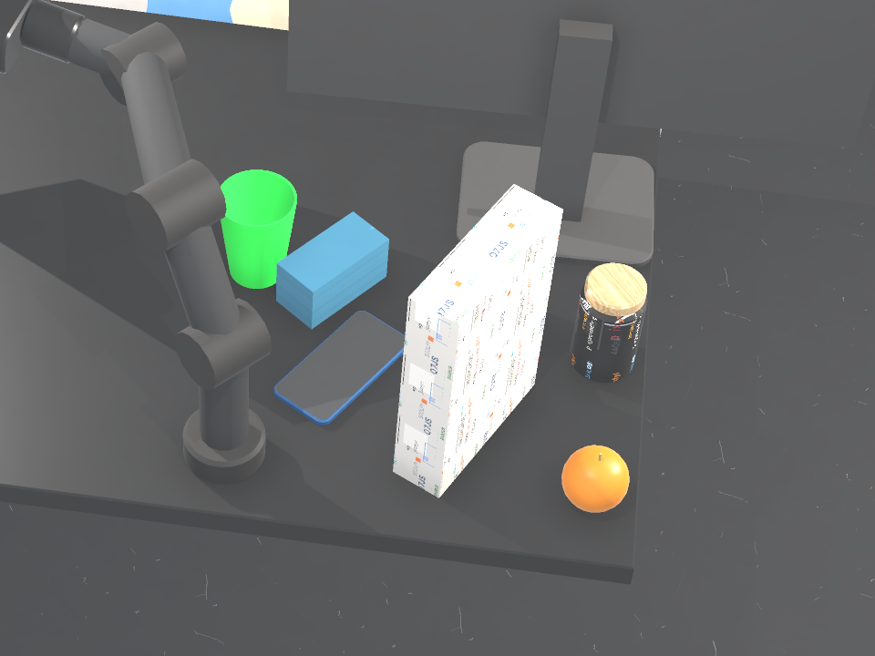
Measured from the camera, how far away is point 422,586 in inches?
112.29

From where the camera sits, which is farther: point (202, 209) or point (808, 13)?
point (808, 13)

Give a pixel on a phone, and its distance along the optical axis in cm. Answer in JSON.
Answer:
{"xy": [341, 368], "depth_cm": 222.2}

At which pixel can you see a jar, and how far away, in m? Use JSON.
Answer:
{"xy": [609, 322], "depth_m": 2.166}

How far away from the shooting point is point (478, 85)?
7.460 ft

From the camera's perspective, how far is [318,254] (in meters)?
2.255

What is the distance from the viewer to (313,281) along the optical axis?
222.9 cm

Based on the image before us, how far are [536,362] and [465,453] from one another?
13.5 cm

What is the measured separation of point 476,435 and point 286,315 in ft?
0.888

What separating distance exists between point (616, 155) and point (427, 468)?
532 millimetres

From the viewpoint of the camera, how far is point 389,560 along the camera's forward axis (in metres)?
2.875

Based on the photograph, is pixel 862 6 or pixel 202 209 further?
pixel 862 6

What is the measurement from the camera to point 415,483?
213.9 cm

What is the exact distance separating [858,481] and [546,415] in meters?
0.951

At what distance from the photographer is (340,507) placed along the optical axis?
2.116 meters

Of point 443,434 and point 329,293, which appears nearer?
point 443,434

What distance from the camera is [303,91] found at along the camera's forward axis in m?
2.299

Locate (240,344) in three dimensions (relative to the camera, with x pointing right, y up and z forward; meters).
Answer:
(-0.185, -0.016, 1.996)

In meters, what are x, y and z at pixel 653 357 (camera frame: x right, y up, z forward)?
(0.320, -0.044, 3.144)
